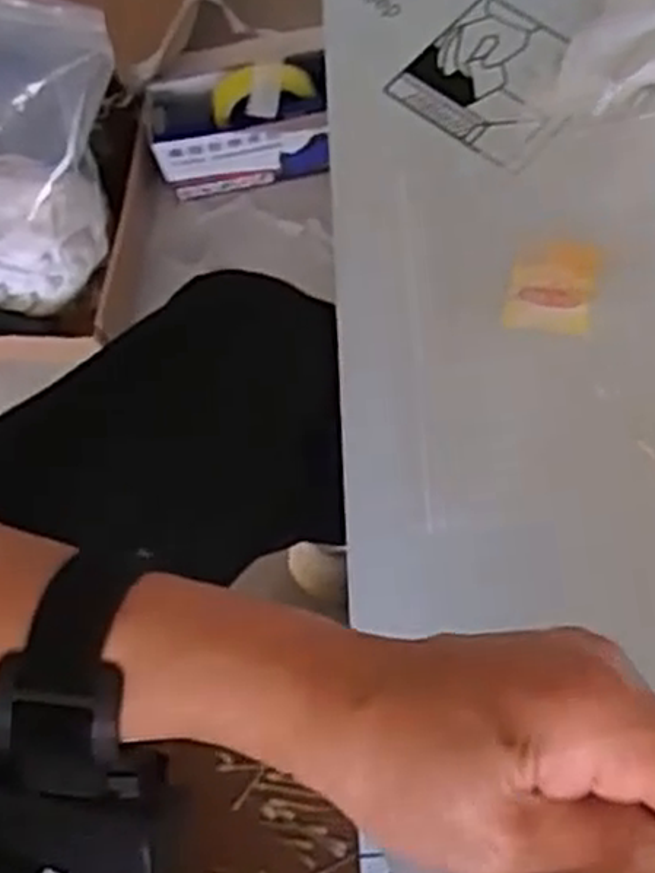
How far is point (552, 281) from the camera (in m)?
0.51
